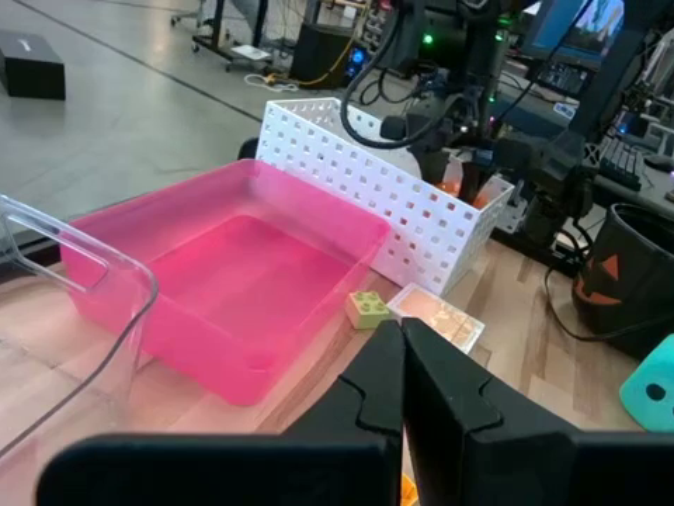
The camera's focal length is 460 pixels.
Operator: Which is nearest the camera out of the point at x=576, y=173 and the point at x=3, y=266? Reply in plain English.
Robot: The point at x=3, y=266 is nearer the lens.
Operator: is the point at x=503, y=59 closer than 900 mm to the camera
Robot: yes
Operator: How far does the point at x=462, y=52 lie from the point of view of this shot? I need it in mm. Reply in plain English.
Robot: 441 mm.
Operator: What is the depth value of the point at x=487, y=335? I need it in mm. Reply in plain English.
Robot: 482 mm or so.
Operator: Let me know the depth of the point at x=134, y=42. I need it in mm. Reply in plain English.
Robot: 4456 mm.
Operator: What's the straight distance from the point at x=487, y=335 over to the point at x=134, y=42? I need it in mm. Reply in plain English.
Robot: 4965 mm or so.
Operator: distance camera the point at x=348, y=255
I need it in mm. Reply in plain English.
Robot: Close to 520 mm.
